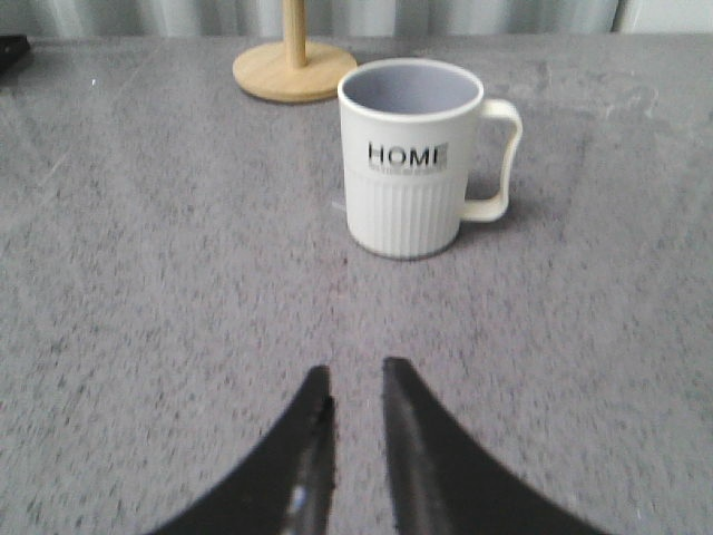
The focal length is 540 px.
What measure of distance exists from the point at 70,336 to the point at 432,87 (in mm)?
244

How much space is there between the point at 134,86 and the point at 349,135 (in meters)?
0.342

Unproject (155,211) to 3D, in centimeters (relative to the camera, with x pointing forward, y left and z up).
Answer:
(37.5, 14.1, 3.1)

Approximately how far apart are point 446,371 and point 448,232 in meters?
0.098

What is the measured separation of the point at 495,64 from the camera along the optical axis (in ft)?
1.890

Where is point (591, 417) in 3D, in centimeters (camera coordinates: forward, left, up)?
(24.5, -10.3, -7.2)

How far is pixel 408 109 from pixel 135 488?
0.251m

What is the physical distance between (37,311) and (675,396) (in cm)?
32.7

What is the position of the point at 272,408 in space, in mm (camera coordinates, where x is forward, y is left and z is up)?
(250, 41, -70)

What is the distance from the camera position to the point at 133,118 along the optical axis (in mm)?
485

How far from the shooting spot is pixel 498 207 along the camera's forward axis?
0.345 m

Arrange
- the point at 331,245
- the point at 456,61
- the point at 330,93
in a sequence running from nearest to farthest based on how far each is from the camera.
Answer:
1. the point at 331,245
2. the point at 330,93
3. the point at 456,61

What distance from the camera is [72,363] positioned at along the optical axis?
0.894 ft

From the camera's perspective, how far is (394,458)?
0.097 m

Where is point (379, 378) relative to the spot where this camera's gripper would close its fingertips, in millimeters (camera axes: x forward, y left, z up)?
(146, -8, -27)

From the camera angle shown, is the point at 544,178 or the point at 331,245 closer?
the point at 331,245

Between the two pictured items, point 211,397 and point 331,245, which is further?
point 331,245

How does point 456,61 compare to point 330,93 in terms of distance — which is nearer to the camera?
point 330,93

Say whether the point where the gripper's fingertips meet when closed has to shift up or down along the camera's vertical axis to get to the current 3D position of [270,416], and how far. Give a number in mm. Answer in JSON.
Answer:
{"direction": "down", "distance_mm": 40}

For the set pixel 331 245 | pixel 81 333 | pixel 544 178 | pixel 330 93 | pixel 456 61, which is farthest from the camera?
pixel 456 61

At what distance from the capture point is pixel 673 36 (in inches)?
24.76

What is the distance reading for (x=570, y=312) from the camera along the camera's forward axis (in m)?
0.296

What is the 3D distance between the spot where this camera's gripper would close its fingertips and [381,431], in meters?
0.131

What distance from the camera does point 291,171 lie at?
414 mm

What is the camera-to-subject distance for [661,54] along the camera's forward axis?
588 mm

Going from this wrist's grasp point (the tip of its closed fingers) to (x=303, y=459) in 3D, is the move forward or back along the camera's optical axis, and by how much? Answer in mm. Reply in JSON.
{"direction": "back", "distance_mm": 40}

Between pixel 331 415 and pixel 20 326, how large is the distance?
0.869ft
